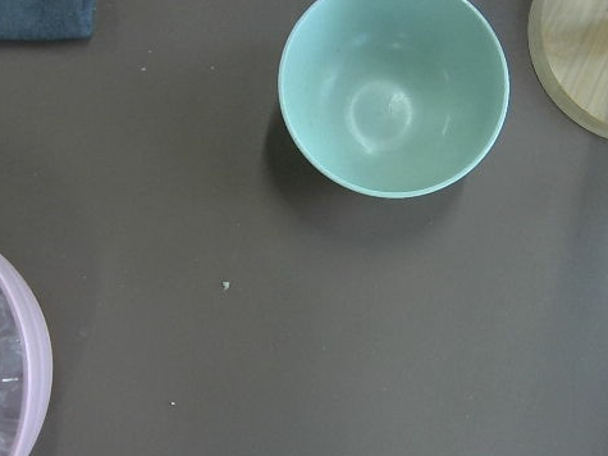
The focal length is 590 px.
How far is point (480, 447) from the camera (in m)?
0.381
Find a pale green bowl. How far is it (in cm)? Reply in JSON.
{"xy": [394, 83], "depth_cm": 39.0}
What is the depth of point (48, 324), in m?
0.385
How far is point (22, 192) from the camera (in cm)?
39.3
